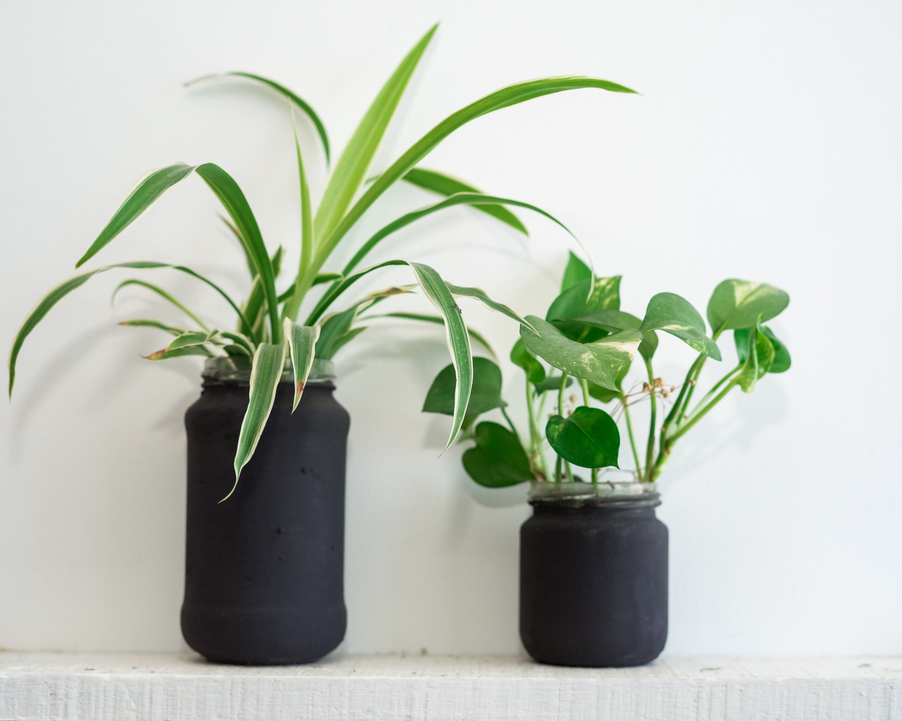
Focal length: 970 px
Q1. Estimate the distance between the camera and the green stem at column 652, row 420. Give it in m.
A1. About 0.477 m

Q2. distance from the tall black jar at column 265, row 523 to the spot at column 775, row 141? Give it in m.
A2. About 0.349 m

Q3. From the viewpoint of this shot, is the tall black jar at column 265, row 523 under 0.93 m away? Return a boolean.
A3. True

Q4. How far off is the glass jar rim at column 592, row 491 from whoever took this picture? Give it in m.
A4. About 0.466 m

Q5. Distance of the spot at column 846, row 598 from the lens? Give it in m.
A5. About 0.521 m

Q6. Could you estimate how far the spot at column 104, row 42 is from the camera? Give it in m.
A6. About 0.552 m

Q7. Not the pixel distance, the real one: how far is the spot at column 736, row 104 from the glass jar rim at column 592, row 491? Give it in m.
A7. About 0.243 m

